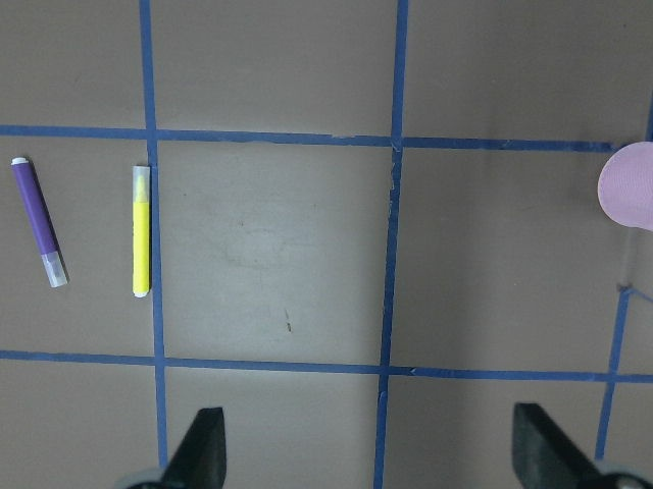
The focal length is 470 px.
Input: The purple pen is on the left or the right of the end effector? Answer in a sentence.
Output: To center on the purple pen, the arm must translate left.
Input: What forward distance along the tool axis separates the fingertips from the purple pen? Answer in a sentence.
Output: The approach-axis offset between the TCP and the purple pen is 320 millimetres.
